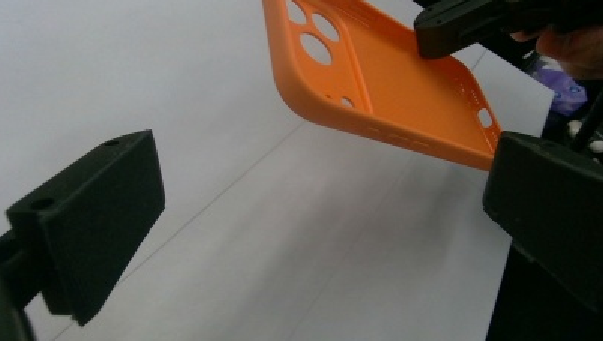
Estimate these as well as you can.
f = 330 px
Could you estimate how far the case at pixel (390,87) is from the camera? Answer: 0.160 m.
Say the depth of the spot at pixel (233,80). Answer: 0.283 m.
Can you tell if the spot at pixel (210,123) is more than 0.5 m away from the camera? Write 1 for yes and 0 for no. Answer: 0
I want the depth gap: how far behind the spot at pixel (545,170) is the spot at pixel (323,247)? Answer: 0.154 m.
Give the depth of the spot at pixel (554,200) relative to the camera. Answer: 0.069 m.
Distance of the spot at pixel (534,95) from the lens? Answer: 0.421 m.
